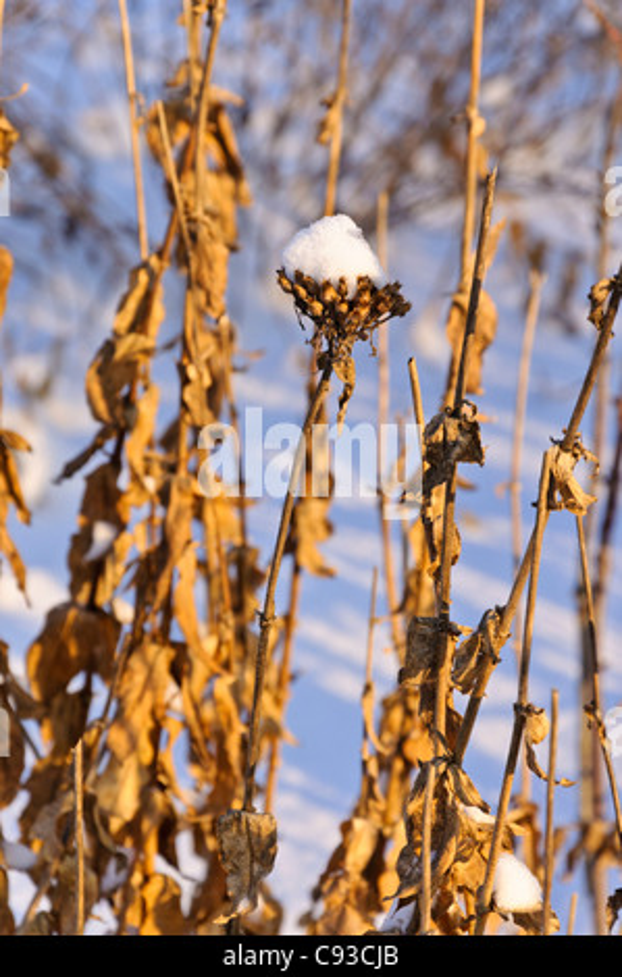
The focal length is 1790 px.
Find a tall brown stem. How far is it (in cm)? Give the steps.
Pixel: (273, 587)
Edges: (244, 807), (327, 366)
Size in pixels = √((327 - 244)² + (807 - 366)²) = 449 px
True size ≈ 18.3 cm
Distance = focal length · true size / size in pixels = 1790 · 18.3 / 449 = 73.0 cm
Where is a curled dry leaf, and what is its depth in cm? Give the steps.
Pixel: (246, 855)
Edges: (240, 913), (250, 811)
Size in pixels = √((250 - 240)² + (913 - 811)²) = 102 px
True size ≈ 4.3 cm
Distance = focal length · true size / size in pixels = 1790 · 4.3 / 102 = 75.5 cm
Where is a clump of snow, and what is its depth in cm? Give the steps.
Pixel: (333, 254)
Edges: (290, 244), (379, 265)
Size in pixels = √((379 - 290)² + (265 - 244)²) = 91 px
True size ≈ 3.6 cm
Distance = focal length · true size / size in pixels = 1790 · 3.6 / 91 = 70.8 cm
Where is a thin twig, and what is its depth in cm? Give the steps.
Pixel: (452, 479)
Edges: (439, 736), (494, 171)
Size in pixels = √((494 - 439)² + (736 - 171)²) = 568 px
True size ≈ 23.1 cm
Distance = focal length · true size / size in pixels = 1790 · 23.1 / 568 = 72.8 cm
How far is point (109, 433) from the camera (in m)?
1.039
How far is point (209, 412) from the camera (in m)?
1.041
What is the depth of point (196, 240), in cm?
102.4
